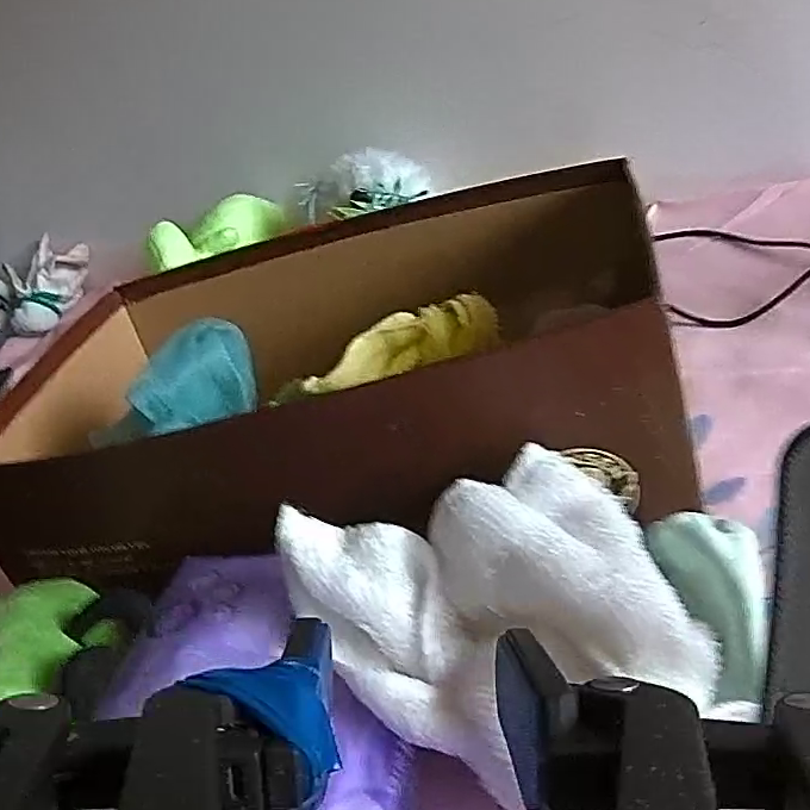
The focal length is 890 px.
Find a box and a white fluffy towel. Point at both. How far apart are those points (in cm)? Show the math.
Box: pixel (584, 378), depth: about 29.2 cm
White fluffy towel: pixel (543, 550), depth: about 24.2 cm
Difference across the image: about 5.4 cm
Depth difference = 29.2 - 24.2 = 5.0 cm
Straight-line distance = sqrt(difference across the image^2 + depth difference^2) = sqrt(5.4^2 + 5.0^2) = 7.4 cm
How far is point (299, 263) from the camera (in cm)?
50.5
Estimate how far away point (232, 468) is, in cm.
31.6
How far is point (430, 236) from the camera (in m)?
0.487
